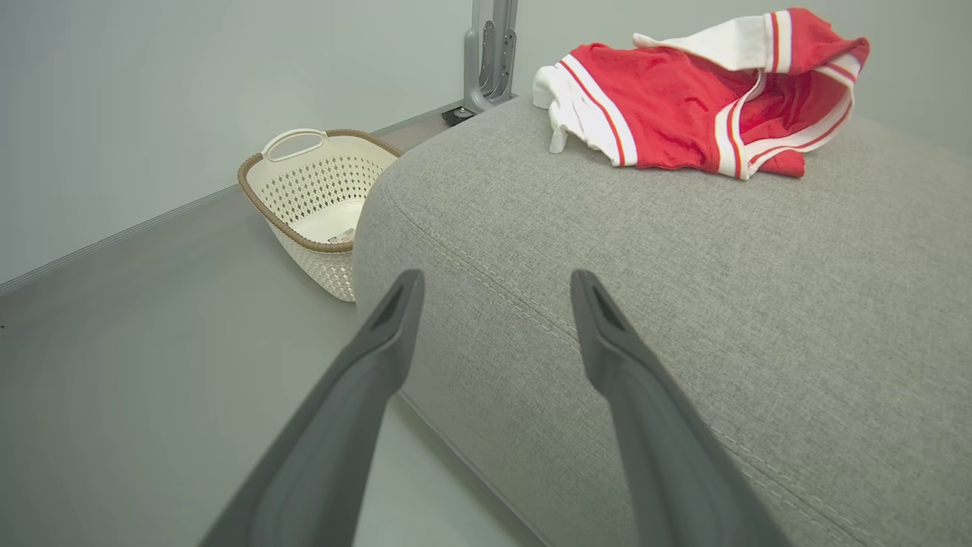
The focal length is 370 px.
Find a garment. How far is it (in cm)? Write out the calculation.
Pixel: (717, 101)
Endpoints: (554, 132), (855, 82)
Span in pixels = √((855 − 554)² + (132 − 82)²) = 305 px
True span ≈ 21.5 cm
Distance from the camera = focal length × true span ÷ span in pixels = 370 × 21.5 ÷ 305 = 26.1 cm
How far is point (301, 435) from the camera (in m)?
0.060
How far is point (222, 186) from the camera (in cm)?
66.6
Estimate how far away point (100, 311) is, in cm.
51.7
